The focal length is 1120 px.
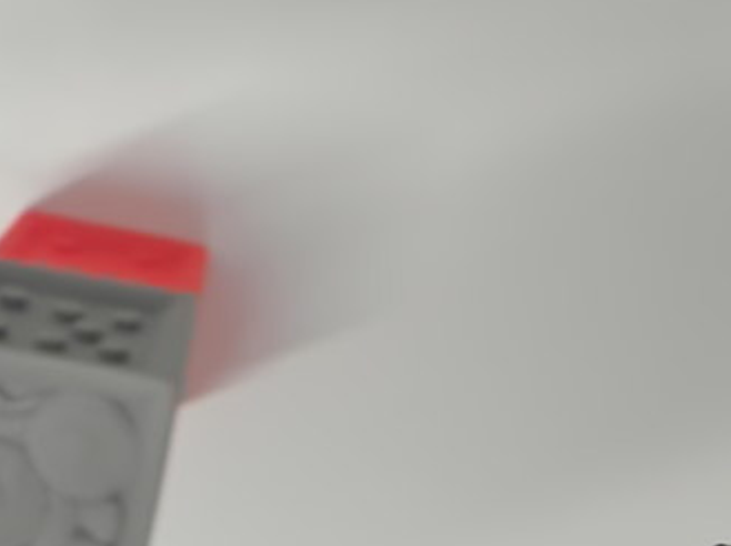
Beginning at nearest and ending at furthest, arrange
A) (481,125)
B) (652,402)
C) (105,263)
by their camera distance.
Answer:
(105,263)
(481,125)
(652,402)

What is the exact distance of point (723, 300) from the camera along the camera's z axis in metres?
0.337

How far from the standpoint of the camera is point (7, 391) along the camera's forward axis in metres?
0.222

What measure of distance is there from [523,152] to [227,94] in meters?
0.085

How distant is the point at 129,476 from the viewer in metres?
0.228

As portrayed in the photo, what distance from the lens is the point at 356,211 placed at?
32.3cm

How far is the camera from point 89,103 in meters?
0.310

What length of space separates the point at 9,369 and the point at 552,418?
18.0cm

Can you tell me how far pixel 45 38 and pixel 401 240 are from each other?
115 mm

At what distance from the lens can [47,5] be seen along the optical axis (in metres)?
0.302

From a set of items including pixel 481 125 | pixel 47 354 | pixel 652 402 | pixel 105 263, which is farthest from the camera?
pixel 652 402

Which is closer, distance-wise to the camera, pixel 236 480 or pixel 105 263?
pixel 105 263

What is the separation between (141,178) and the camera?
1.040ft

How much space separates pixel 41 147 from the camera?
0.313m

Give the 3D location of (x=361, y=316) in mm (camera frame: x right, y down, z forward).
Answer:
(-1, 13, 333)

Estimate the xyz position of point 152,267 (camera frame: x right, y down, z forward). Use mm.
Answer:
(-58, -2, 301)

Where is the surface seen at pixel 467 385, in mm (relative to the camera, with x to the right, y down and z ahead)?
(31, 34, 341)

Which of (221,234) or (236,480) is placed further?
(236,480)

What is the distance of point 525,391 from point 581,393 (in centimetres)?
1.7

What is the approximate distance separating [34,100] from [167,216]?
49 millimetres

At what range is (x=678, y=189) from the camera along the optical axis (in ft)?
1.072

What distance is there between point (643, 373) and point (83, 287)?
0.171m

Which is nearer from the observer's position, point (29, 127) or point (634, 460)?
point (29, 127)
